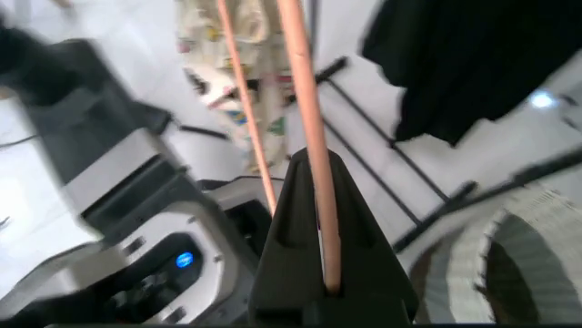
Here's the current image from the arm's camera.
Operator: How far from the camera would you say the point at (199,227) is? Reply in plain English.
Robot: In camera coordinates, the point at (199,227) has a depth of 38.7 cm.
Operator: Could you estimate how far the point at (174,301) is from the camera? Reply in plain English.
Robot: The point at (174,301) has a depth from the camera of 37.1 cm.
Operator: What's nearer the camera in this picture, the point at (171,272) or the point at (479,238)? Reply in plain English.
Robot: In the comparison between the point at (171,272) and the point at (479,238), the closer to the camera is the point at (171,272).
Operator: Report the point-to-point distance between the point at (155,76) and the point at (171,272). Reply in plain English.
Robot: The distance from the point at (155,76) to the point at (171,272) is 116.7 cm.
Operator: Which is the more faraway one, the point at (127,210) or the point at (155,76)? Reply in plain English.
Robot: As for the point at (127,210) and the point at (155,76), the farther away is the point at (155,76).
